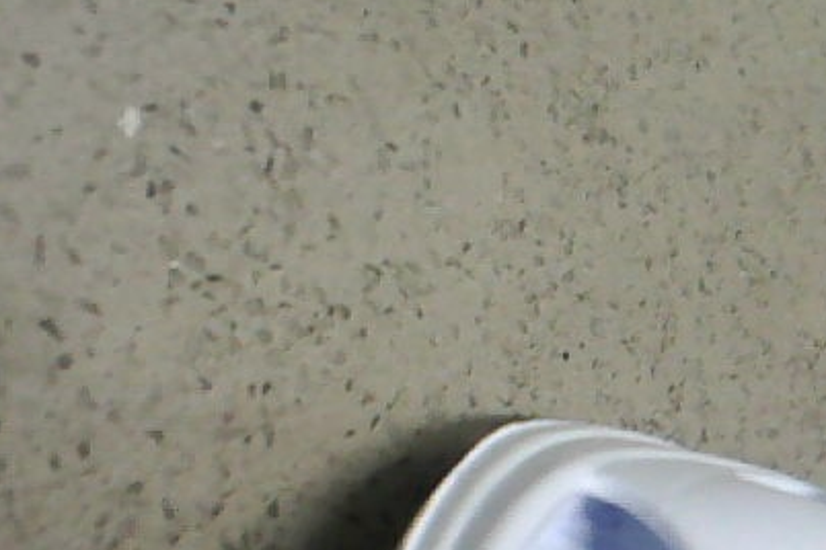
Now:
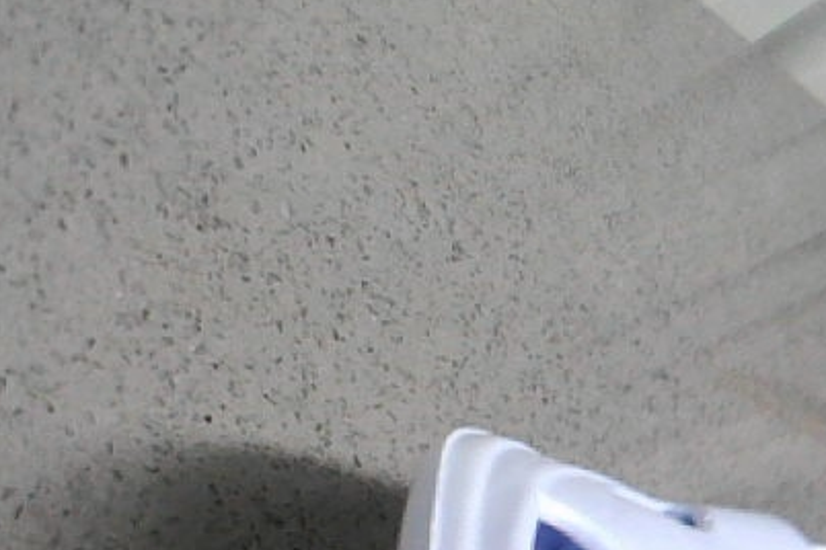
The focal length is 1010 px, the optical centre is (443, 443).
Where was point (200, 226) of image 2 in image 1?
[586, 138]
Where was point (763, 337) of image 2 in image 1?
out of view
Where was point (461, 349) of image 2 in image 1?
[825, 328]
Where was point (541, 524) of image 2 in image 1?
moved
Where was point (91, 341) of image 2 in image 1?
[465, 248]
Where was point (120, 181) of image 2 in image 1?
[515, 72]
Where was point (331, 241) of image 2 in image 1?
[711, 178]
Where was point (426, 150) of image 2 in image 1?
[819, 92]
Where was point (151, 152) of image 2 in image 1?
[549, 45]
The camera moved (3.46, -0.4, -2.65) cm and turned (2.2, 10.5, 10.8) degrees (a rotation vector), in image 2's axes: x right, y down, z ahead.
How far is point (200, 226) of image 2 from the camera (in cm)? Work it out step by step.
Same point in image 1: (586, 138)
Lens distortion: small
With the camera's turn undone = (586, 138) rotated by (-2.2, -10.5, -10.8) degrees = (345, 177)
Disparity in x = 345 - 200 = 145 px
Pixels from centre = 345 - 443 = -98 px
Depth = (focal length * move right - pixels from centre * move ahead) / disparity = (1010 * 3.46 - (-98) * (-2.65)) / 145 = (3494.6 - 259.7) / 145 = 3234.9 / 145 = 22.3 cm
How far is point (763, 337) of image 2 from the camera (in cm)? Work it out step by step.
Same point in image 1: out of view, so can't triangulate
Estimated depth ≈ 45.3 cm
